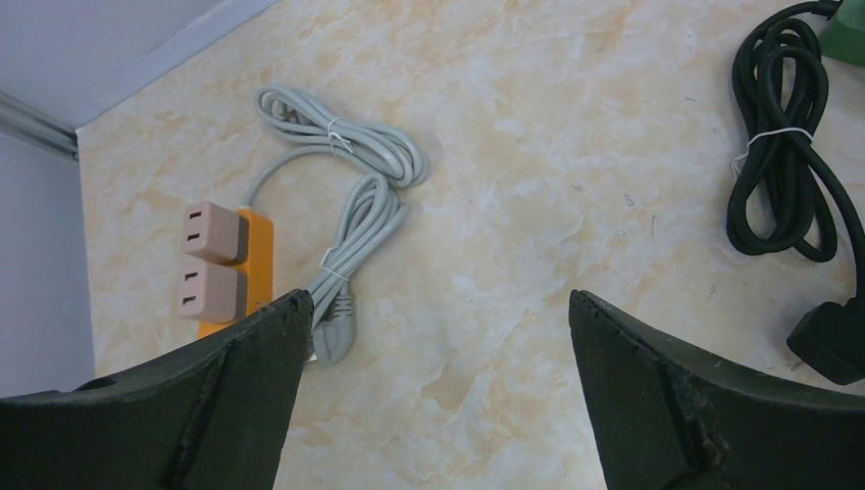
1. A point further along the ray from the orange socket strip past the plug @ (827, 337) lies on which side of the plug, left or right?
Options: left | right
right
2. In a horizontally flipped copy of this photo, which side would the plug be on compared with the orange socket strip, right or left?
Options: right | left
left
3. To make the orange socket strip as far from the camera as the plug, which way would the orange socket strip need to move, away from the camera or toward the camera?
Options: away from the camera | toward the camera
toward the camera
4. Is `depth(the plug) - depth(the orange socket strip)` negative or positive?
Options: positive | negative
negative
